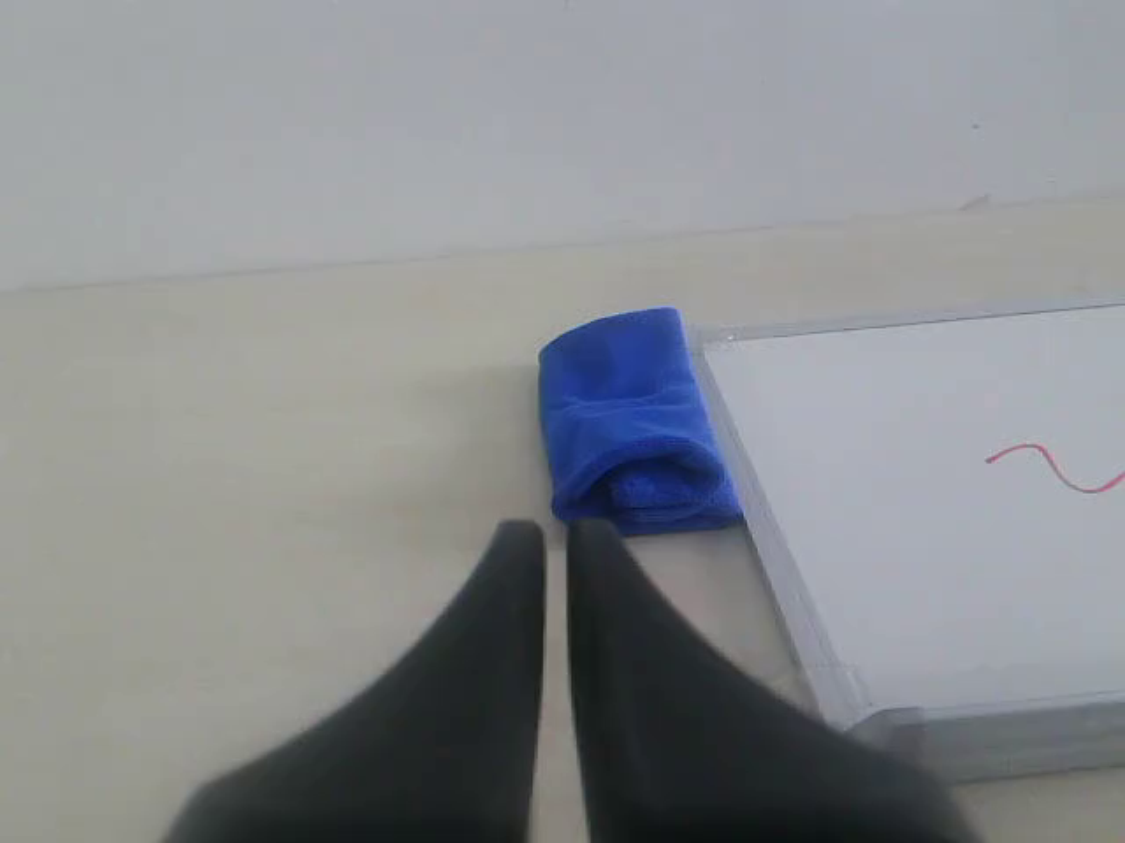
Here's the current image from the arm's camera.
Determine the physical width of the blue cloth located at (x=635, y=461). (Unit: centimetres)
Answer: About 8.1 cm.
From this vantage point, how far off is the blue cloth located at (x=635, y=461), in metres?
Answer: About 0.397 m.
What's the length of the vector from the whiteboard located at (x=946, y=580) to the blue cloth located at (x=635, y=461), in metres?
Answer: About 0.141 m.
